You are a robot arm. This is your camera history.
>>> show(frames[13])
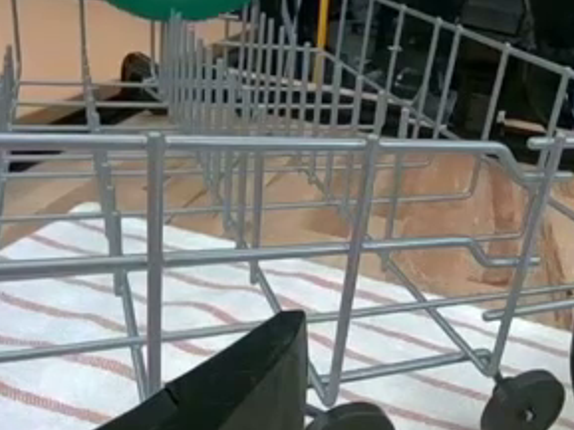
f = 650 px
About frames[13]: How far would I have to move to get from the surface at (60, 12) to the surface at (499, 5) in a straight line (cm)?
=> About 74.2 cm.
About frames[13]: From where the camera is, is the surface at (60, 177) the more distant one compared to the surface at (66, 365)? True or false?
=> True.
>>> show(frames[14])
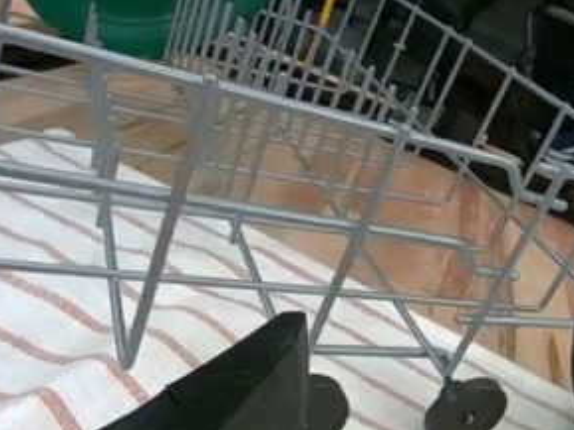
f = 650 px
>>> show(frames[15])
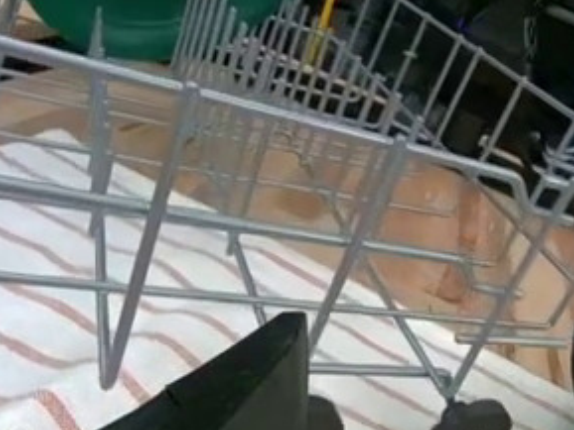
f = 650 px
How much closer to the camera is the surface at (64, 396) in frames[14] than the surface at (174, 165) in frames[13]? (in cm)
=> 30.5 cm.
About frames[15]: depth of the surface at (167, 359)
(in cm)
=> About 30.7 cm.
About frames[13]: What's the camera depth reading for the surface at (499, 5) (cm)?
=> About 66.0 cm.
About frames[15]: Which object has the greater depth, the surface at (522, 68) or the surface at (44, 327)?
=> The surface at (522, 68).
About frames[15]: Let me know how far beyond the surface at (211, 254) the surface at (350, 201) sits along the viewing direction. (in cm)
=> About 13.1 cm.
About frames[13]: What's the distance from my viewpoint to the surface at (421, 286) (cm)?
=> About 42.4 cm.
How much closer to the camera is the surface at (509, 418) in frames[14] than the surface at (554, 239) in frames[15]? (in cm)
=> 28.6 cm.
